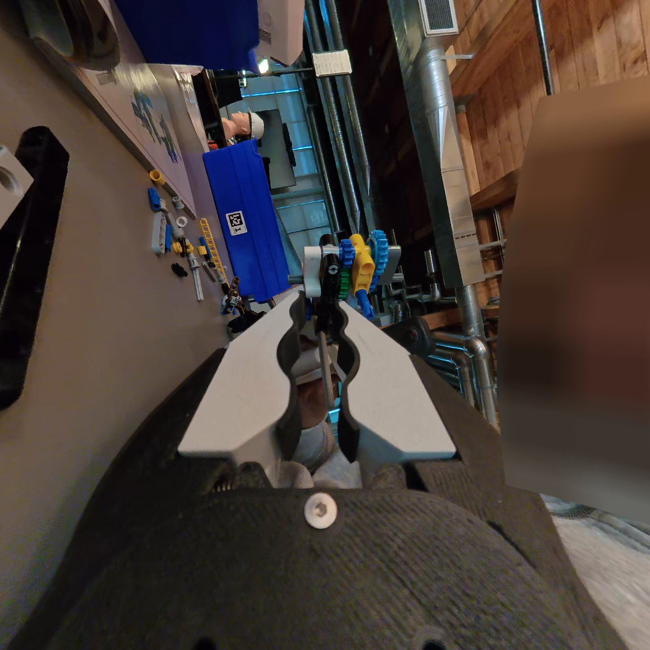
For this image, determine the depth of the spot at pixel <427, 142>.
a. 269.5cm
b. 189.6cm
a. 269.5cm
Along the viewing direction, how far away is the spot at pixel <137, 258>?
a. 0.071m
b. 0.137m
b. 0.137m
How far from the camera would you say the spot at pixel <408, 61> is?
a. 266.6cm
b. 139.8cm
a. 266.6cm
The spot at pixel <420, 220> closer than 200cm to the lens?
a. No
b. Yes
a. No
